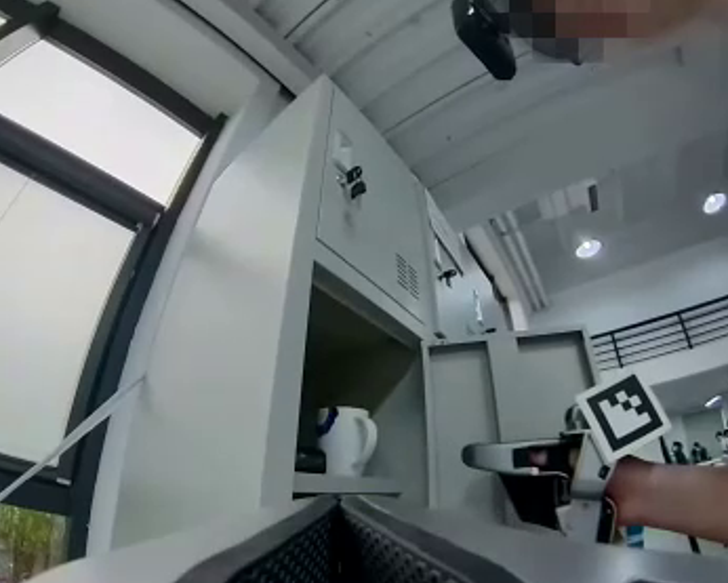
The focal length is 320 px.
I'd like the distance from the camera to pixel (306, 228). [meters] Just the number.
0.345
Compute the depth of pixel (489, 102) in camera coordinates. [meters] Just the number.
1.641
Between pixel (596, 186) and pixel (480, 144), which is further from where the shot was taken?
pixel (596, 186)
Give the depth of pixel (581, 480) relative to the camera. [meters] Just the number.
0.209
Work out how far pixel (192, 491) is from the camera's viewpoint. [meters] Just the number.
0.236
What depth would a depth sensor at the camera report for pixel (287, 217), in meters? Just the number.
0.355
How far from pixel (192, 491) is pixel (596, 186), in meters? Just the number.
5.406
